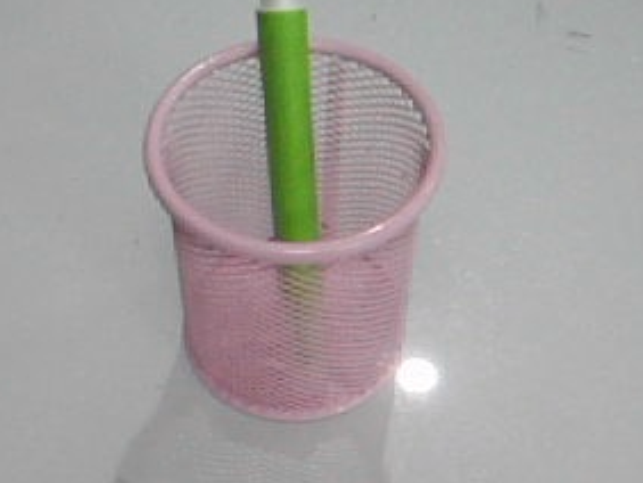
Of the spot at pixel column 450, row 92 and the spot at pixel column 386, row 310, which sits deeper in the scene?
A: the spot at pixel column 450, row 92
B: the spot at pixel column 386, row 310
A
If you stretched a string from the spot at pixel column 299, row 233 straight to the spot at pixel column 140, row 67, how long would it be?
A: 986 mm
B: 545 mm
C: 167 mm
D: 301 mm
C
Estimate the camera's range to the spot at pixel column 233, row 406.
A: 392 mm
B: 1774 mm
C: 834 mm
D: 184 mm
A
